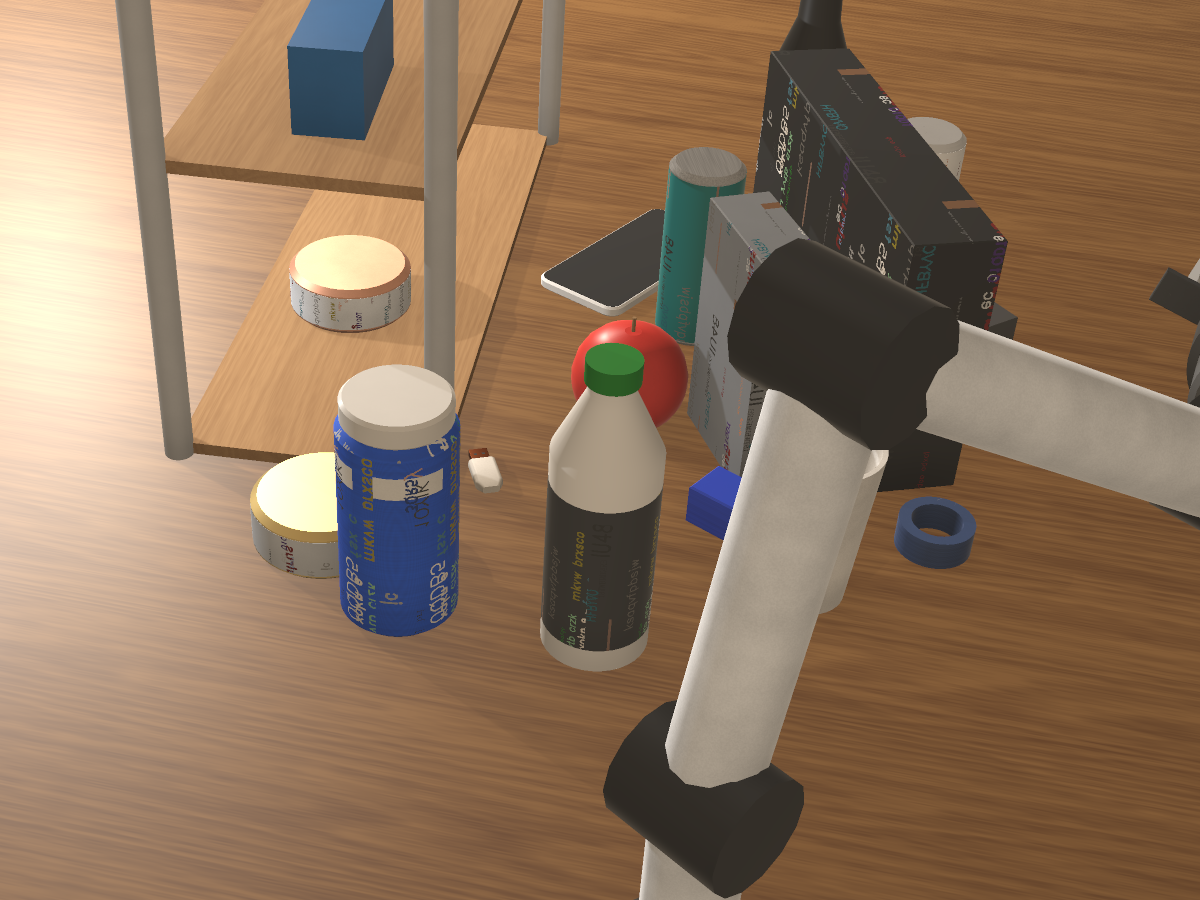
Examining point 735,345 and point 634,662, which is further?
point 634,662

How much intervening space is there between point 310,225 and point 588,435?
524 mm

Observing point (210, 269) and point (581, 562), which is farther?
point (210, 269)

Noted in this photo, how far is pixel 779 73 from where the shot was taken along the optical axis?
1203 millimetres

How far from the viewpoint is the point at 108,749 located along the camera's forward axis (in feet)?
2.920

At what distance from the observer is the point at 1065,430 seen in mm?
649

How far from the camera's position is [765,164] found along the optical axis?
1.250 m

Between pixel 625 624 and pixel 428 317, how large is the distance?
0.712 ft

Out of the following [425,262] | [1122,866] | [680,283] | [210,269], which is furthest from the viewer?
[210,269]

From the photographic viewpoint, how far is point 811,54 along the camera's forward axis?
3.990ft

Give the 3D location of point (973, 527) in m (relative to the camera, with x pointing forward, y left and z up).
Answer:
(1.052, -0.227, -0.047)

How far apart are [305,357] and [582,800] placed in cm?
43.0

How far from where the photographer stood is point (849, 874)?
0.852m

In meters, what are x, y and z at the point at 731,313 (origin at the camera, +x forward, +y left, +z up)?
(1.063, -0.081, 0.084)

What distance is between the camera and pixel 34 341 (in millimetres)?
1191

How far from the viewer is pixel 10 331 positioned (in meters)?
1.199

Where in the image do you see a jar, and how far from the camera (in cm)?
(397, 499), 90.7 cm

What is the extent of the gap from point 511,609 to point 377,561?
0.099 metres
